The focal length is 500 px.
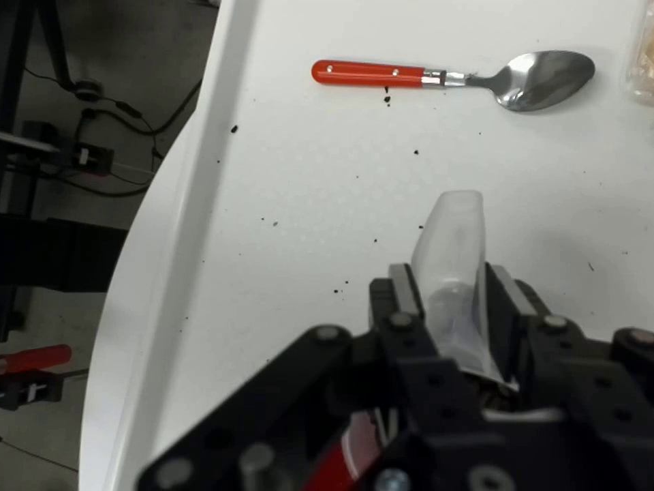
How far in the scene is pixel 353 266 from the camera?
0.359 m

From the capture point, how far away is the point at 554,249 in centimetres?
31.2

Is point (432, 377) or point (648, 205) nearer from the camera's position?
point (432, 377)

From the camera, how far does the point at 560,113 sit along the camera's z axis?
0.318 meters

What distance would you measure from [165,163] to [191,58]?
1.054 m

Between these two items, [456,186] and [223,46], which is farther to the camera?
[223,46]

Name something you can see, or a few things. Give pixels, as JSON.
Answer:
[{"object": "clear handle", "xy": [454, 228]}]

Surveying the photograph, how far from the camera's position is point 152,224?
435 millimetres

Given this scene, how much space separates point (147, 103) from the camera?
1.417 m

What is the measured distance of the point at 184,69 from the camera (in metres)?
1.376

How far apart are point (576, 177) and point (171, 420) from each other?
34.8 centimetres

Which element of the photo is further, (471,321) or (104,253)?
(104,253)

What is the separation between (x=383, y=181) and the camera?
356 millimetres

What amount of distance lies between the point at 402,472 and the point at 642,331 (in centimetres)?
7.6

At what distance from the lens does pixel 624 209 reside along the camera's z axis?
0.985ft

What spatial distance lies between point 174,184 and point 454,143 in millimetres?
234

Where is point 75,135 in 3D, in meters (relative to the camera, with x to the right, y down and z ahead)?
(-0.731, -0.321, 1.496)

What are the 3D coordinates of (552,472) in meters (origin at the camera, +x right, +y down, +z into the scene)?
(0.038, 0.038, 0.083)
